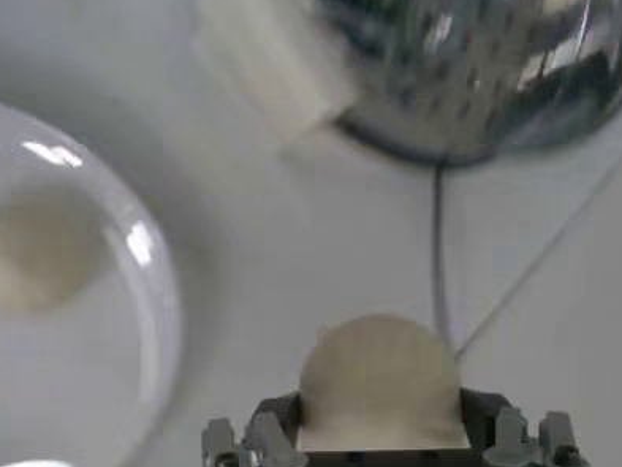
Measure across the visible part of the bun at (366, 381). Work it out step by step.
Real size ≈ 7.0 cm
Opposite edges: (301, 381), (459, 381)
Apparent size = 459 - 301 = 158 px
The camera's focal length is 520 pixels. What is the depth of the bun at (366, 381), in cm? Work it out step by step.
Distance from the camera = focal length · real size / apparent size = 520 · 7.0 / 158 = 23.0 cm
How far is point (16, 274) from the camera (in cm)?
37.2
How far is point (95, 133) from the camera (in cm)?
39.6
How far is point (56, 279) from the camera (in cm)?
38.6
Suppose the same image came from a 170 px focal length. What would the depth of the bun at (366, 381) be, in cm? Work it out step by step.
Distance from the camera = focal length · real size / apparent size = 170 · 7.0 / 158 = 7.5 cm
